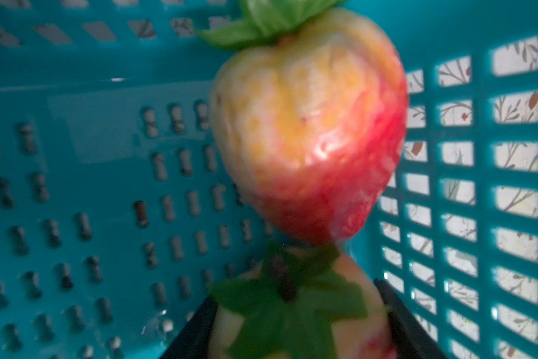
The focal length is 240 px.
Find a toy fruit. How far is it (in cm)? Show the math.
Position in the image: (322, 294)
Edges: (218, 307), (385, 307)
Size in pixels = 385 − 218 = 167 px
Real size ≈ 4.9 cm
Depth = focal length × real size ÷ size in pixels = 240 × 4.9 ÷ 167 = 7.0 cm
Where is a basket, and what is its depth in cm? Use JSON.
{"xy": [105, 218], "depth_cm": 8.6}
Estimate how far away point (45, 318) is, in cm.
8.4
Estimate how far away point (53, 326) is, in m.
0.085
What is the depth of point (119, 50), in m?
0.073
